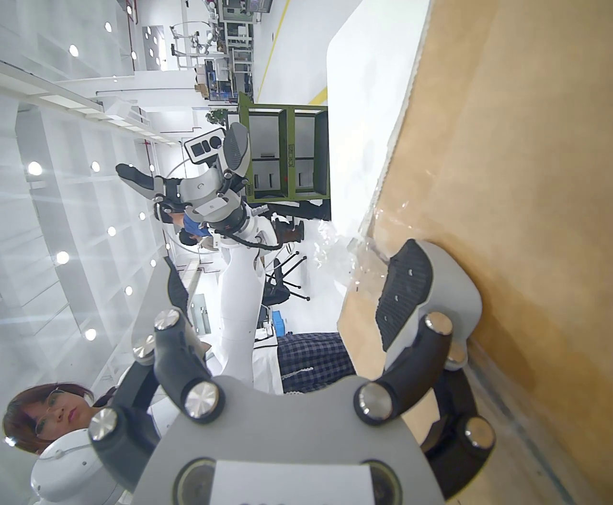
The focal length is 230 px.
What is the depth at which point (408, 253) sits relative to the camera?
9.2 centimetres

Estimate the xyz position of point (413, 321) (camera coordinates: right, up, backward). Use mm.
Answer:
(38, -26, -73)

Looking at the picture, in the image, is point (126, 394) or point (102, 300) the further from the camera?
point (102, 300)

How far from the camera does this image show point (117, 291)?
4550mm

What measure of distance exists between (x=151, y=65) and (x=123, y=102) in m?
1.181

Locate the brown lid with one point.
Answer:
(527,168)

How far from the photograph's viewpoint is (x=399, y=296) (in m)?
0.087

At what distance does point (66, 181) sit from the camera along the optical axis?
373.3 centimetres

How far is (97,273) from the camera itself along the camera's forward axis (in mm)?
4156

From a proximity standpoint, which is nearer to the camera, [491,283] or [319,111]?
[491,283]

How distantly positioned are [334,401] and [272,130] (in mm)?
1754

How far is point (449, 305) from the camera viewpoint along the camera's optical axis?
7.4 cm

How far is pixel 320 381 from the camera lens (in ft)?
2.218

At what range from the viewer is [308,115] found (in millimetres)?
1615

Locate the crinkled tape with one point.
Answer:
[364,244]

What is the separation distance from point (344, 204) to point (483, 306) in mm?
430

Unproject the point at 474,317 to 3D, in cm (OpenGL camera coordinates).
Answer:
(6.0, -2.6, -7.4)

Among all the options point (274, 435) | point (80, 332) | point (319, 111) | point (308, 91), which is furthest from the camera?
point (80, 332)

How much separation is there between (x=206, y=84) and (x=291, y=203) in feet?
14.658
